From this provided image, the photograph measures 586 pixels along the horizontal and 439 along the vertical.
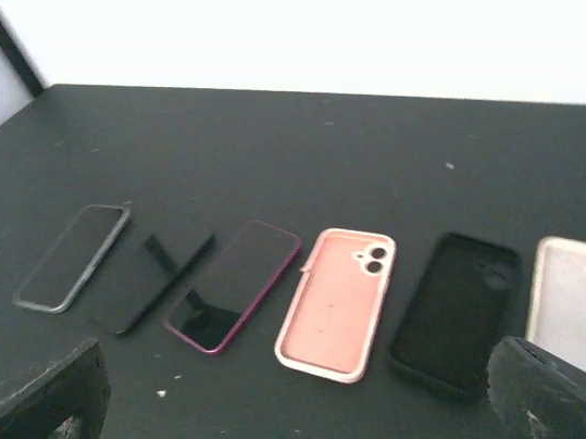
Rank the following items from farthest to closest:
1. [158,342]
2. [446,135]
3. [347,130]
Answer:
1. [347,130]
2. [446,135]
3. [158,342]

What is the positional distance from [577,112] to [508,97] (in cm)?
8.0

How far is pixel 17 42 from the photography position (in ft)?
2.642

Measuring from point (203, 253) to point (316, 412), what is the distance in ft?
0.685

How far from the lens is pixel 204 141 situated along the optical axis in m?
0.611

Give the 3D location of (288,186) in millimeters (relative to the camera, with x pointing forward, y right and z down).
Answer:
(513, -5, -40)

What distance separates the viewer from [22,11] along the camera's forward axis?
29.18 inches

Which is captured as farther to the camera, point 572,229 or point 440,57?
point 440,57

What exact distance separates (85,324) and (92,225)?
0.145m

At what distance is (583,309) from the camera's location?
347 mm

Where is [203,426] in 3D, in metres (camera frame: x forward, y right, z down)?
(0.337, -0.071, 0.165)

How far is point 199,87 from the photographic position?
722 millimetres

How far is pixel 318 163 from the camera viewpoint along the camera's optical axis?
532 mm

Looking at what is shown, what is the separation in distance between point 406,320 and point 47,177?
0.550 metres

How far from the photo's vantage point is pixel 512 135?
50.5cm

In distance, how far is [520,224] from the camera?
41.8 cm

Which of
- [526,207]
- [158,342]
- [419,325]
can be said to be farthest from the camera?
[526,207]

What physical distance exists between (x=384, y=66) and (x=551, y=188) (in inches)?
10.44

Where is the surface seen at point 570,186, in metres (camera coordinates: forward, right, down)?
(0.439, 0.286, -0.034)

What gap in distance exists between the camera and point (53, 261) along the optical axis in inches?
19.46

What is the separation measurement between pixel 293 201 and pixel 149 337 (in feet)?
0.695

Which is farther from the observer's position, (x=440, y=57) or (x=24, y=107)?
(x=24, y=107)

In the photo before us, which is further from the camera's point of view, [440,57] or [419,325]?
[440,57]
